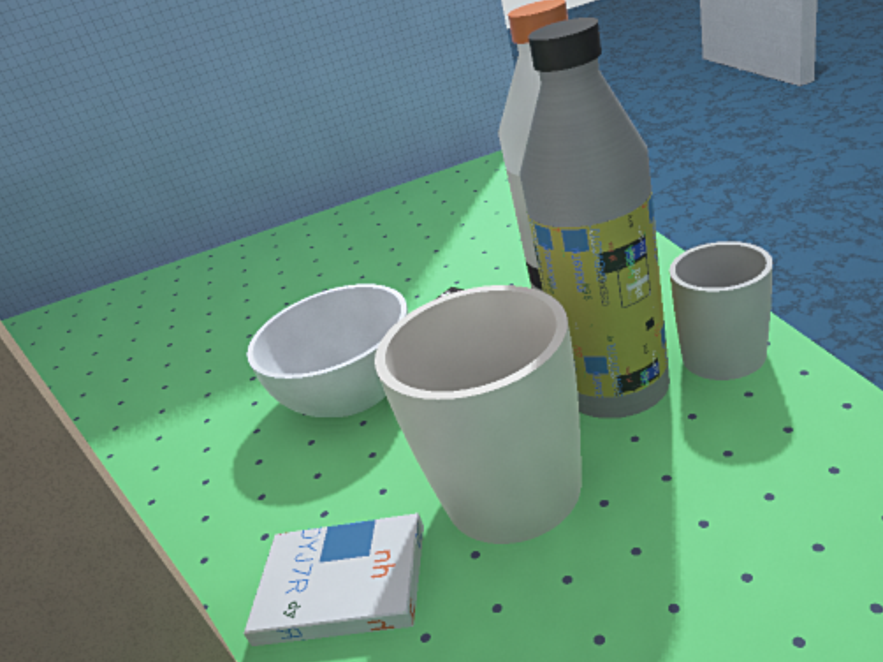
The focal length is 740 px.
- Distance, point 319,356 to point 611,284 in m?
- about 0.233 m
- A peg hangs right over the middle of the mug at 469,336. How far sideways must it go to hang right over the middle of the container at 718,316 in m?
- about 0.150 m
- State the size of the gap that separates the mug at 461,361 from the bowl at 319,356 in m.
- about 0.051 m
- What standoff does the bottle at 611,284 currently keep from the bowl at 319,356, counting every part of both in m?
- about 0.092 m
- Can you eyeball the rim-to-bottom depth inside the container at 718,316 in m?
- about 0.054 m
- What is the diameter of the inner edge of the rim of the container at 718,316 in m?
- about 0.046 m
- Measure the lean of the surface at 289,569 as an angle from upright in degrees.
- about 90°
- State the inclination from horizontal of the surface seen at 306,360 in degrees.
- about 55°
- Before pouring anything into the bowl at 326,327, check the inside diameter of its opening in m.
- about 0.096 m
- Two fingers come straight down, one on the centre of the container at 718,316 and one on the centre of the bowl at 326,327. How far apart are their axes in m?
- about 0.234 m
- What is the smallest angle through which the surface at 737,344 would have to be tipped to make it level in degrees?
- about 87°
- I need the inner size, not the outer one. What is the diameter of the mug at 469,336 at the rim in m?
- about 0.077 m
